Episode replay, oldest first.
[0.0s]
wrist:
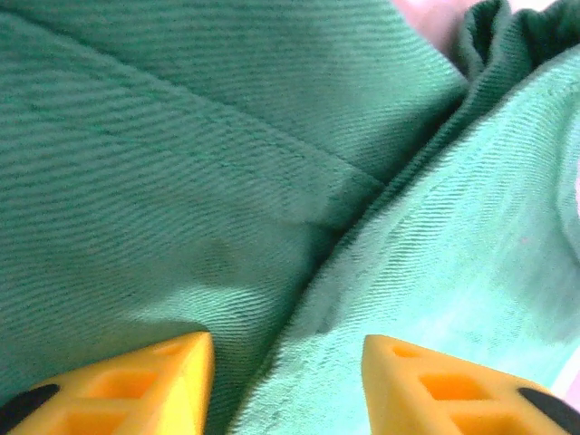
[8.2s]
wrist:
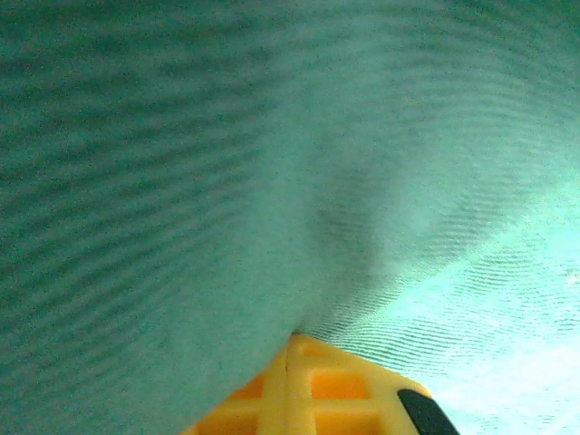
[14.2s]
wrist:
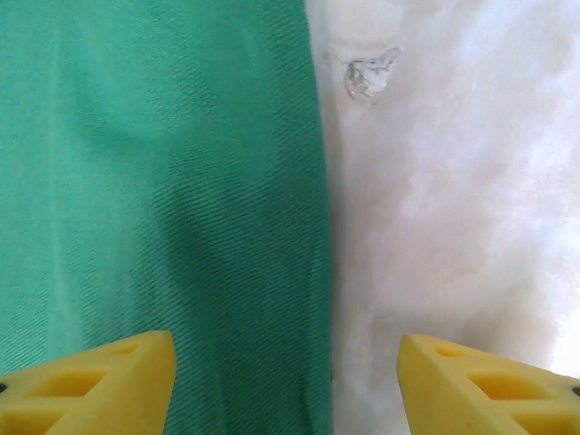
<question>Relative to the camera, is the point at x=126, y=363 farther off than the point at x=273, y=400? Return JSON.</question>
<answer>{"estimate": false}</answer>
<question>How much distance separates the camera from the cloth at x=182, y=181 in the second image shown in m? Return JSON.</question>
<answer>{"estimate_m": 0.049}</answer>
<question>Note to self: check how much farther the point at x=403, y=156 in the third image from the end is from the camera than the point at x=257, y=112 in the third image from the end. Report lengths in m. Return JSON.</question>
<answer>{"estimate_m": 0.029}</answer>
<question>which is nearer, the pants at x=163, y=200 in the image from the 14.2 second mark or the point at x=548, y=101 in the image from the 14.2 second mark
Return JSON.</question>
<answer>{"estimate": "point at x=548, y=101 in the image from the 14.2 second mark"}</answer>
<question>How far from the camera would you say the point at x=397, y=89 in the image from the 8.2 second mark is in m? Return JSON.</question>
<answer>{"estimate_m": 0.062}</answer>
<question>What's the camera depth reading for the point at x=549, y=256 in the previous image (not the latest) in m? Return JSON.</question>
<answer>{"estimate_m": 0.092}</answer>
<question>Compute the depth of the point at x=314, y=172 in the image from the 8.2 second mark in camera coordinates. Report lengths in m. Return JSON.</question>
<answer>{"estimate_m": 0.064}</answer>
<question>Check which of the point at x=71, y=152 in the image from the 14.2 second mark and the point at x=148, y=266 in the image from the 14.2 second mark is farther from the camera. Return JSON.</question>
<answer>{"estimate": "point at x=71, y=152 in the image from the 14.2 second mark"}</answer>
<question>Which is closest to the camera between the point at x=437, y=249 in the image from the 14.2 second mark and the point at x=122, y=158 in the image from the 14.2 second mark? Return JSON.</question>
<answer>{"estimate": "point at x=437, y=249 in the image from the 14.2 second mark"}</answer>
